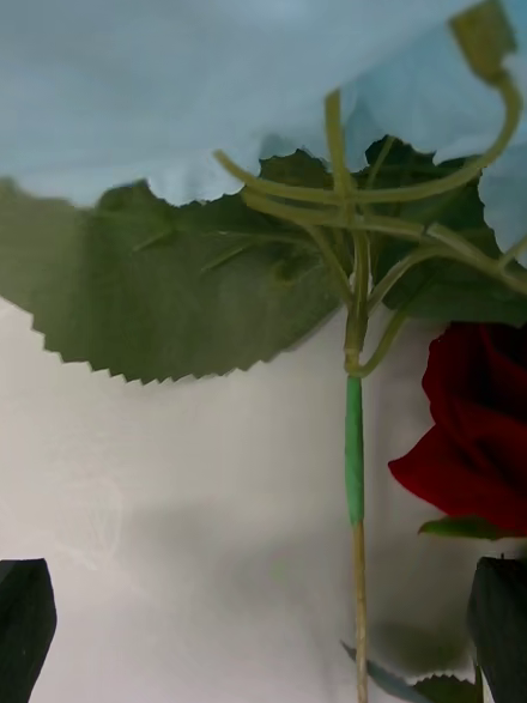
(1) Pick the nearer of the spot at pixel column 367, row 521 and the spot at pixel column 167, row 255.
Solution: spot at pixel column 167, row 255
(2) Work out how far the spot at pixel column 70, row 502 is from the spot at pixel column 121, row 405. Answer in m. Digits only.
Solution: 0.04
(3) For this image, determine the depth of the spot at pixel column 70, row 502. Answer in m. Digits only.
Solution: 0.15
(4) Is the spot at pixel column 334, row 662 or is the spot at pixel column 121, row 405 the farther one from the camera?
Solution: spot at pixel column 334, row 662
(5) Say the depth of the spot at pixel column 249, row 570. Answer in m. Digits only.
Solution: 0.16
